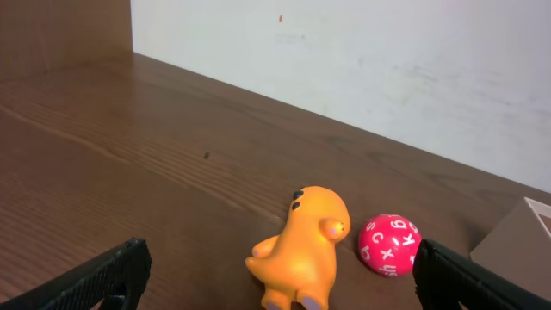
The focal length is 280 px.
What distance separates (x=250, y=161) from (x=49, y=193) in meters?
0.24

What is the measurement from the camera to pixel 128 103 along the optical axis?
0.48 metres

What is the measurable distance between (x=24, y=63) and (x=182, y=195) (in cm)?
40.2

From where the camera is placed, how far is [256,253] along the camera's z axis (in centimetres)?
24.7

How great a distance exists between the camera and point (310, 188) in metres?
0.30

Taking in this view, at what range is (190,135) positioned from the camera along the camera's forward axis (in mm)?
445

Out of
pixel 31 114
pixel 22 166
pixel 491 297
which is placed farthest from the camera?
pixel 31 114

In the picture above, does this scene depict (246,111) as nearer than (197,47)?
Yes

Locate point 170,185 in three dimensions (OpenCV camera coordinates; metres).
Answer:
(-0.133, 0.037, 0.346)

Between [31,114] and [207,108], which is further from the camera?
[207,108]

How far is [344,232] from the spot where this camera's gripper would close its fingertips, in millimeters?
171

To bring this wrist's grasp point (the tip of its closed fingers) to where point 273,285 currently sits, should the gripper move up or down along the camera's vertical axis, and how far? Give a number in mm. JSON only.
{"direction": "down", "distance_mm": 70}

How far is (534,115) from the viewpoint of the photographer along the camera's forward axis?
0.50 meters

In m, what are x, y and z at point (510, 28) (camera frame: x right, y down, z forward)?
(0.378, -0.206, 0.449)

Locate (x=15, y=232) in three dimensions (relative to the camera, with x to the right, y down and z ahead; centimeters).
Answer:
(-24.0, 7.0, 25.3)

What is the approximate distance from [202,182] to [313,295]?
206 mm

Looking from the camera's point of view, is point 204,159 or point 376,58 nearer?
point 204,159

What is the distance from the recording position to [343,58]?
0.55 meters

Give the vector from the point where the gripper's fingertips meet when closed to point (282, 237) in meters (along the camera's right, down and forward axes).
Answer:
(0.005, 0.039, 0.154)

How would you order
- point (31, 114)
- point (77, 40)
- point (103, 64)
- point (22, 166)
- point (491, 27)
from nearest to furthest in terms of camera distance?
point (22, 166), point (31, 114), point (491, 27), point (77, 40), point (103, 64)

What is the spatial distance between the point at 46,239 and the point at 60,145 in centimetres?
15.7

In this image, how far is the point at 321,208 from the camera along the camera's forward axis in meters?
0.28

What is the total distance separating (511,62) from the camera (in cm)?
47.0

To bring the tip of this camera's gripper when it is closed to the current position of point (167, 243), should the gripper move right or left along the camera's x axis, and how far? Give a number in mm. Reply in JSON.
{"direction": "left", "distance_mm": 110}

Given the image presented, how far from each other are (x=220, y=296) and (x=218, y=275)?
21 millimetres

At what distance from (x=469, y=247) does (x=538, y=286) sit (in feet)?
0.39

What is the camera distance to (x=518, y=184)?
1.819 feet
